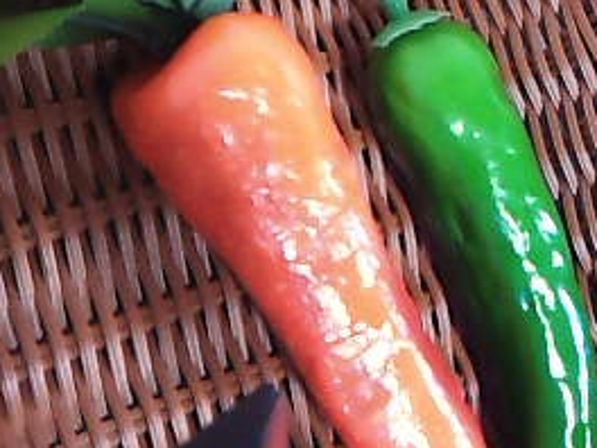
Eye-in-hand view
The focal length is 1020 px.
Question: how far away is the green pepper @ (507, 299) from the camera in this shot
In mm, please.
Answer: I'd say 238 millimetres.

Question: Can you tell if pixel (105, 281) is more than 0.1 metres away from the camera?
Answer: Yes.

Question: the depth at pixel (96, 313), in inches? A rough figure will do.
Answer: Somewhere near 9 inches.

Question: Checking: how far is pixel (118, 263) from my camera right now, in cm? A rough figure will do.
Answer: It's about 23 centimetres away.

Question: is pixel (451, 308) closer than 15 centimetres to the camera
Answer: No.

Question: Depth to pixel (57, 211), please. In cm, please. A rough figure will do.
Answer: Close to 22 centimetres.

